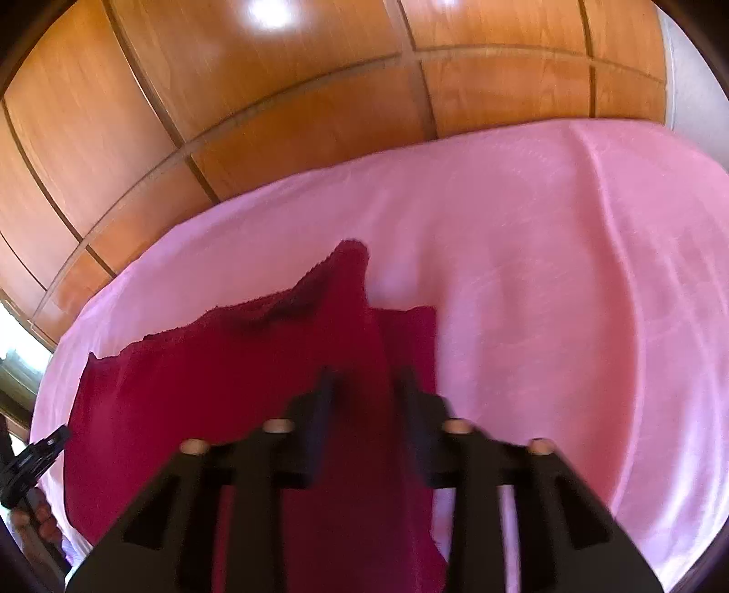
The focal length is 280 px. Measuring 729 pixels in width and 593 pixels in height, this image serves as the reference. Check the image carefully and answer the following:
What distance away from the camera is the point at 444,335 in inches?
6.57

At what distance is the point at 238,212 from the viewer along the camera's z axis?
1.254 ft

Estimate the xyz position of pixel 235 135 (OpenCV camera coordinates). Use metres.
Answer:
(-0.195, -0.263, 0.348)

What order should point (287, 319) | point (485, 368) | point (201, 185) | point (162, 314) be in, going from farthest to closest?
point (201, 185)
point (162, 314)
point (287, 319)
point (485, 368)

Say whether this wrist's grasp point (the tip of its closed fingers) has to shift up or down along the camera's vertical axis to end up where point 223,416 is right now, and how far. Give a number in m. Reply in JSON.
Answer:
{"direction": "down", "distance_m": 0.032}

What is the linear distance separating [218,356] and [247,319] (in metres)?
0.035

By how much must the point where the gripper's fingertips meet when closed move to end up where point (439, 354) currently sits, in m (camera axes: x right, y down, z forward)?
(0.044, -0.008, 0.031)

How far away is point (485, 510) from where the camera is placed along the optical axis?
46 mm

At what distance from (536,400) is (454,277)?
3.99 inches

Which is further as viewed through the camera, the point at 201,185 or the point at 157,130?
the point at 201,185

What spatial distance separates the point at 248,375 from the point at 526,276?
19.6 centimetres

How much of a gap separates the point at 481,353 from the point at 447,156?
25.7 centimetres

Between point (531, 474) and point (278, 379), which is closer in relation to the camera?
point (531, 474)

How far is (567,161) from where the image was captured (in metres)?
0.239

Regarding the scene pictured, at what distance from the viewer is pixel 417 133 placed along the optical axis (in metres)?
0.387

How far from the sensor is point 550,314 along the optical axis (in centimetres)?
15.0

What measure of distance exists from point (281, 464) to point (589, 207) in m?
0.299

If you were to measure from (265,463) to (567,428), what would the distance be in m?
0.142

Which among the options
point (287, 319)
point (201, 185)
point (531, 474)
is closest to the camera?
point (531, 474)

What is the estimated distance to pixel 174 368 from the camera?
7.17 inches

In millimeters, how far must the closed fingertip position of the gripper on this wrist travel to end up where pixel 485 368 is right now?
71

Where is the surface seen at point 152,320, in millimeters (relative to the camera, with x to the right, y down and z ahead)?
(-276, 21, 298)

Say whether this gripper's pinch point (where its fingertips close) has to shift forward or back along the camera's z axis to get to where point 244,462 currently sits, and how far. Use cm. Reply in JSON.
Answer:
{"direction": "back", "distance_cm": 6.7}

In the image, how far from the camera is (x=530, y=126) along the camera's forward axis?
0.312 meters

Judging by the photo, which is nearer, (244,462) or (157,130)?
(244,462)

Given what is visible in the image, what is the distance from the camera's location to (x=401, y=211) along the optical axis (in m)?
0.255

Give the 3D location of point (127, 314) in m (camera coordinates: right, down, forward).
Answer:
(-0.377, 0.016, 0.338)
